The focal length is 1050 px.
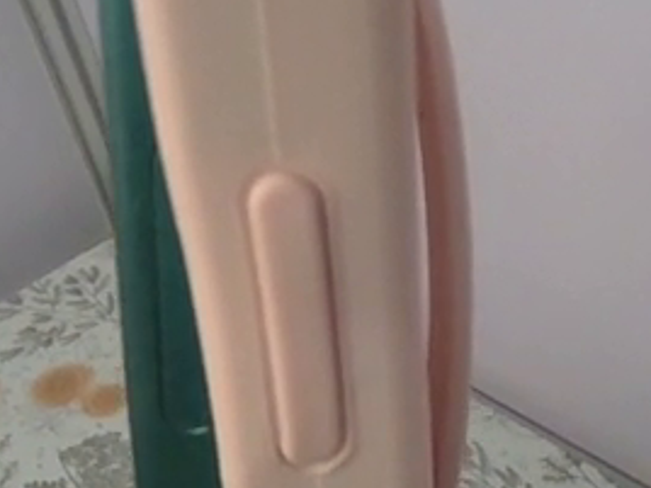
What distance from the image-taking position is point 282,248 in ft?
0.203

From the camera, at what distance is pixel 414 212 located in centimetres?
6.3

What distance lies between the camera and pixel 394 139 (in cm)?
6.0

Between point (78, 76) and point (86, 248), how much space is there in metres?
0.148

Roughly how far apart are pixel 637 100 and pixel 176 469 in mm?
353

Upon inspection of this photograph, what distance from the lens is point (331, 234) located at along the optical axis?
0.204 ft

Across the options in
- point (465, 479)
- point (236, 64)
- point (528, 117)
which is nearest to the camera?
point (236, 64)

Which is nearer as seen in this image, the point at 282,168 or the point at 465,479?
the point at 282,168

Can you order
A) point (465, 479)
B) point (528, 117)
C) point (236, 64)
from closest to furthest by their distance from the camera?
point (236, 64), point (528, 117), point (465, 479)

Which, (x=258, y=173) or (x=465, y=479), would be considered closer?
(x=258, y=173)

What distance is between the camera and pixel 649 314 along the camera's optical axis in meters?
0.458

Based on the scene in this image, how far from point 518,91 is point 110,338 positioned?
0.378m

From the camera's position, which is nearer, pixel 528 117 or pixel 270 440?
pixel 270 440

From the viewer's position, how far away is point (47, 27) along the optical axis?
78.6cm

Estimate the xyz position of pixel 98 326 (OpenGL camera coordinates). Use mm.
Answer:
(-155, -57, -733)

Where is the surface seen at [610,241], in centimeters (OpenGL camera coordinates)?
(12.7, 0.1, -45.4)

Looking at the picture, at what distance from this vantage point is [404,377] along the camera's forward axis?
0.067 m

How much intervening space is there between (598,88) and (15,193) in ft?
1.763

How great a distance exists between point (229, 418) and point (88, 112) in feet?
2.590

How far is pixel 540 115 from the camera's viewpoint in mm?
447

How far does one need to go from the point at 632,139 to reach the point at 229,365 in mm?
373

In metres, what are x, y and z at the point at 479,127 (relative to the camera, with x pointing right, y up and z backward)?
(0.073, 0.054, -0.485)

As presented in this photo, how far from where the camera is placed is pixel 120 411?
656mm
